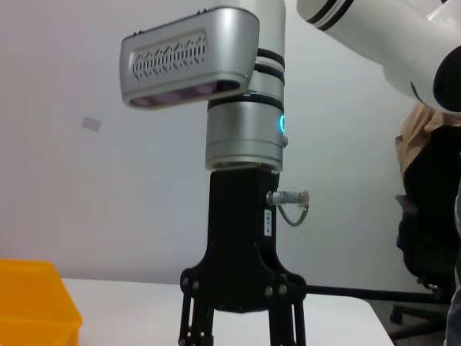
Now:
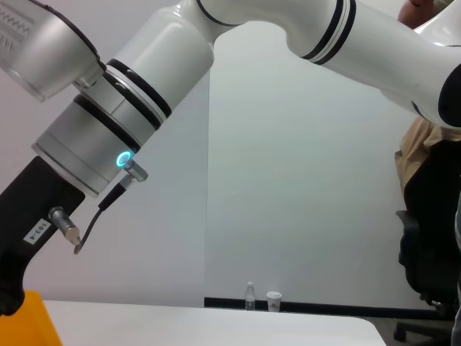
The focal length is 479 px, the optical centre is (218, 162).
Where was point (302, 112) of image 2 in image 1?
[304, 96]
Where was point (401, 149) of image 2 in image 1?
[402, 134]
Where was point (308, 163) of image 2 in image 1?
[308, 147]
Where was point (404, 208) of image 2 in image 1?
[403, 193]
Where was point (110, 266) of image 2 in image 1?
[113, 245]
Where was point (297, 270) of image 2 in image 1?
[295, 253]
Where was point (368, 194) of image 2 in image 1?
[367, 179]
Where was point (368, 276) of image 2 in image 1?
[365, 260]
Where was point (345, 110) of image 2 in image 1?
[347, 95]
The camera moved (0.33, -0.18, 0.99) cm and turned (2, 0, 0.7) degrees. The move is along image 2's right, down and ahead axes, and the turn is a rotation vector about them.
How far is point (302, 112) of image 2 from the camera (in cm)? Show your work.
Match in image 1: (304, 96)
Lens distortion: small
Without the rotation = (304, 96) rotated by (-2, 0, -0.7) degrees = (303, 112)
Disparity in x = 303 - 302 = 1 px, too small to triangulate
Depth by eye ~ 260.1 cm
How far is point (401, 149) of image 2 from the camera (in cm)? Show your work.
Match in image 1: (402, 134)
Lens distortion: small
Without the rotation = (402, 134) rotated by (-2, 0, -0.7) degrees = (401, 149)
Disparity in x = 401 - 401 = 0 px, too small to triangulate
Depth by eye ~ 262.8 cm
